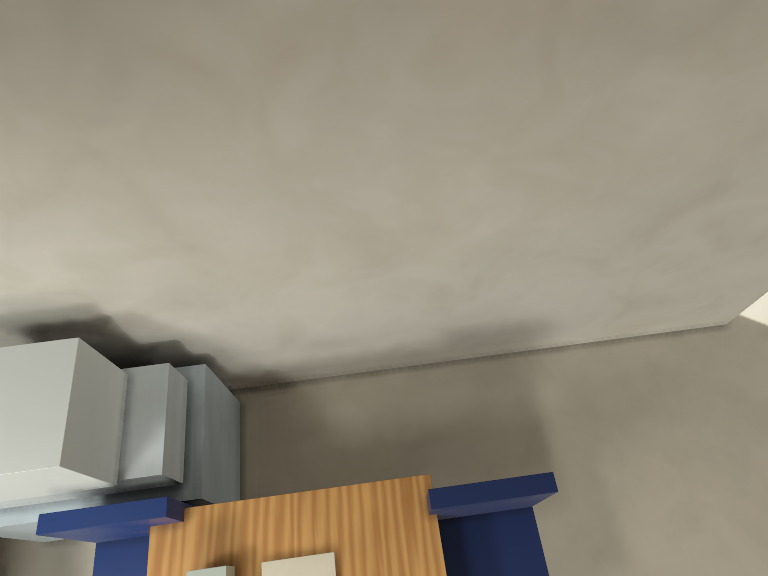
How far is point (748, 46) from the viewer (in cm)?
140.3

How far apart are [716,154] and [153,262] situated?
193.5 centimetres

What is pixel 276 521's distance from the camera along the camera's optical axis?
209.2 centimetres

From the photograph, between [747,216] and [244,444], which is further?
[244,444]

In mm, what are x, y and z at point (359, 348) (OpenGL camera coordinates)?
(-128, -316, -2843)

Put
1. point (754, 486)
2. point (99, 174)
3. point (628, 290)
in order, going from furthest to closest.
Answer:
point (754, 486) > point (628, 290) > point (99, 174)

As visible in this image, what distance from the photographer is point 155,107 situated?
133.2cm

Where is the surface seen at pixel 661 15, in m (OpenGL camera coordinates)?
(0.656, 0.644, -1.287)

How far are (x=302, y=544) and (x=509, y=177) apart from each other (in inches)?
60.26

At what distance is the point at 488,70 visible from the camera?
136.3 centimetres

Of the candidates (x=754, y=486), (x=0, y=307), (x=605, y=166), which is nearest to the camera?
(x=605, y=166)

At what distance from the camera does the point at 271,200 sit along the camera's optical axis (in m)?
1.698

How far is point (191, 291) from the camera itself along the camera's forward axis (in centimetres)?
211.8

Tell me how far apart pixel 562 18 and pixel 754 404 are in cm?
271.8

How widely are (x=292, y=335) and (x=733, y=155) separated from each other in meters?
1.899

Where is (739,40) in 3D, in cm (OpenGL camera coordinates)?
(90.2, 62.8, -138.2)

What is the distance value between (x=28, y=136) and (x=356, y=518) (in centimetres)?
165.5

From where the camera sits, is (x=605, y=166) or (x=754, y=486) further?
(x=754, y=486)

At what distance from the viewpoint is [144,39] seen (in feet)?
3.844

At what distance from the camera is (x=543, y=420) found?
3006mm

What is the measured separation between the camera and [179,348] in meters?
2.560

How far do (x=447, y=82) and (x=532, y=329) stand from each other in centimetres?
182.5

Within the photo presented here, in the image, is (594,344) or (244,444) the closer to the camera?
(244,444)
